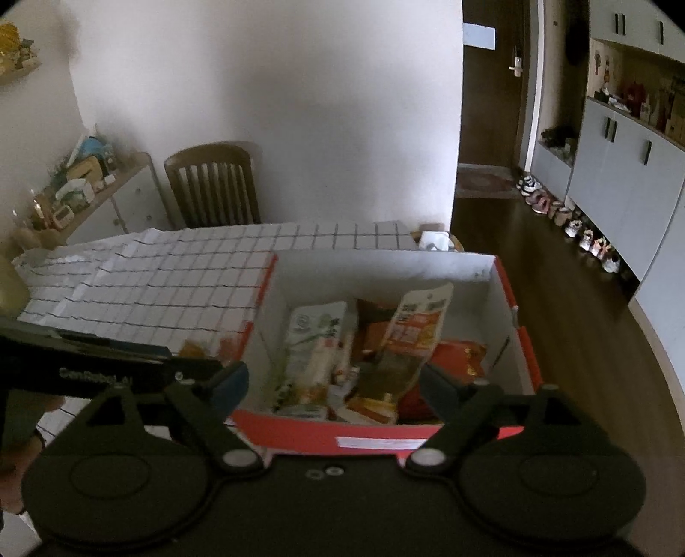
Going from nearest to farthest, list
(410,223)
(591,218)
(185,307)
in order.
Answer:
1. (185,307)
2. (410,223)
3. (591,218)

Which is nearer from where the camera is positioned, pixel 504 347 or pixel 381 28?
pixel 504 347

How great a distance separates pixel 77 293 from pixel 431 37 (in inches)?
50.10

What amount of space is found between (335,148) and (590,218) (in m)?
1.805

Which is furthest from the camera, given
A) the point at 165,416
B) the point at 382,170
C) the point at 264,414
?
the point at 382,170

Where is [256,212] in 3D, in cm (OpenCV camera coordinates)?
(-30.2, -30.7, 117.2)

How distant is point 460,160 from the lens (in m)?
2.555

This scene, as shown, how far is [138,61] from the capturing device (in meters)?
0.835

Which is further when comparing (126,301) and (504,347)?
(126,301)

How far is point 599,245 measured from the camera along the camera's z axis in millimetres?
1531

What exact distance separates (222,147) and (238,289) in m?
0.825

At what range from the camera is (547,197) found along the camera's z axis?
6.566 feet

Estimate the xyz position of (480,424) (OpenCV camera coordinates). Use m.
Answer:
(0.035, 0.032, 0.068)

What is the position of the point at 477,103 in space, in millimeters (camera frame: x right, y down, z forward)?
(1206, -1612, 2173)

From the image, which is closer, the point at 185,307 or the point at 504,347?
the point at 504,347

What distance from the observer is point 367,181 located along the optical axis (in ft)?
3.972

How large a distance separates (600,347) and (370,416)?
5.024 ft

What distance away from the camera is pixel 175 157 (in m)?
1.113

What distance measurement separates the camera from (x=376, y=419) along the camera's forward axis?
26.8 cm

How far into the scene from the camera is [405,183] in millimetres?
1204

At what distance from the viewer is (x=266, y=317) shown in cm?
35.3

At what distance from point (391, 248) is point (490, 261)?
0.722ft

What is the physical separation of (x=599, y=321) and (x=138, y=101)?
2.422m
